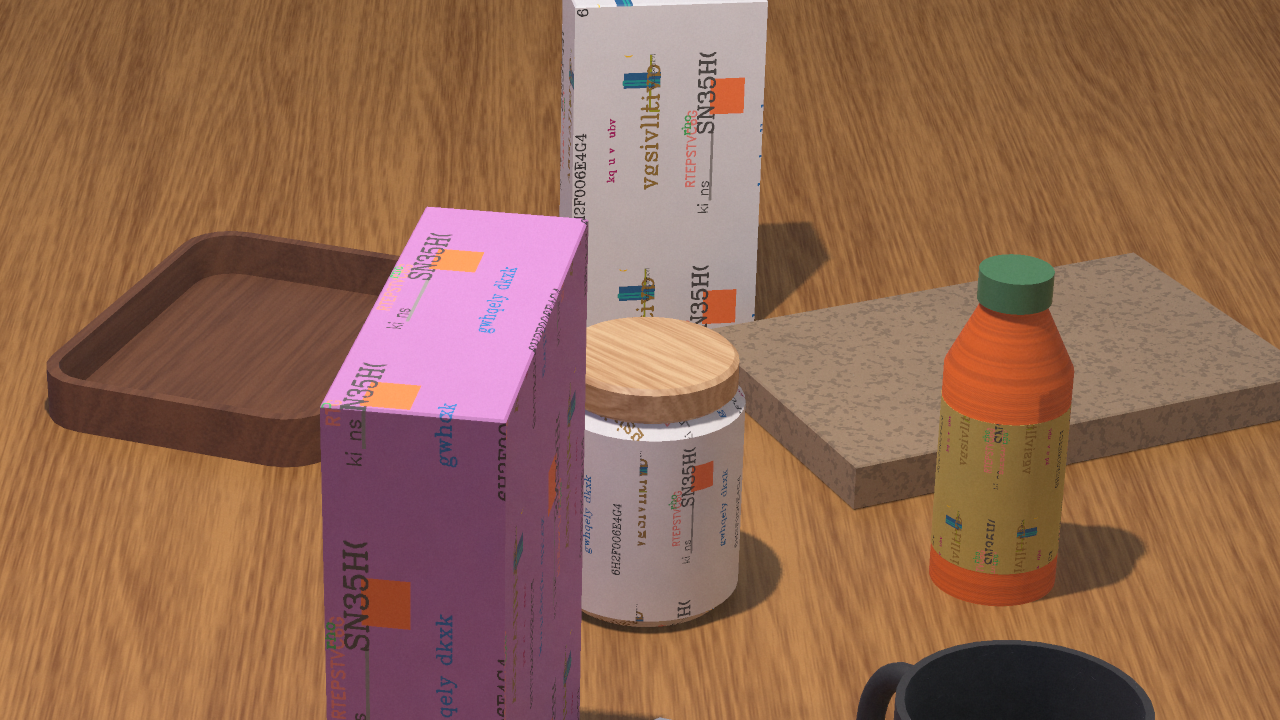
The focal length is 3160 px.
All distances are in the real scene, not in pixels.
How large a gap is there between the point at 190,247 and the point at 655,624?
1.283 ft

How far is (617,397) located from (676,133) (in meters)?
0.28

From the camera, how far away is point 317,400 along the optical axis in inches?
56.63

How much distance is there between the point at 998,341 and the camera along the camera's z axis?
1.25 m

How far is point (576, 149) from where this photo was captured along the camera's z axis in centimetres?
147.1

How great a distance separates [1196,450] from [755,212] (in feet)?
0.78

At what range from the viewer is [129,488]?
1364mm

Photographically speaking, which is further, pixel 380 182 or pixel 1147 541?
pixel 380 182

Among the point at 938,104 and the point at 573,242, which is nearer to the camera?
the point at 573,242

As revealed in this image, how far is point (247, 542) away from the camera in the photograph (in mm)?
1323

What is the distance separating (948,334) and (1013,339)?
22.8cm

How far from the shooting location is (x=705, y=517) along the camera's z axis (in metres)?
1.25

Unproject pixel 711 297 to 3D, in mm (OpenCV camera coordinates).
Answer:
(34, -30, 1516)

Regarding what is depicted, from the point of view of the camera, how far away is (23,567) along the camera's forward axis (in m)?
1.30

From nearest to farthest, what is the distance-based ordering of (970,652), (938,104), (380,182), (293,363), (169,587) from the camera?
(970,652)
(169,587)
(293,363)
(380,182)
(938,104)

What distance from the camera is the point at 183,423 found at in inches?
54.75

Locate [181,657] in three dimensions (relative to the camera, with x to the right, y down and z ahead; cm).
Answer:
(-18.0, 11.7, 123.8)

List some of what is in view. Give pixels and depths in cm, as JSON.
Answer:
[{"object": "jar", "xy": [660, 471], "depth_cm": 123.1}, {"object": "tray", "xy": [221, 348], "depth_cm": 148.6}]
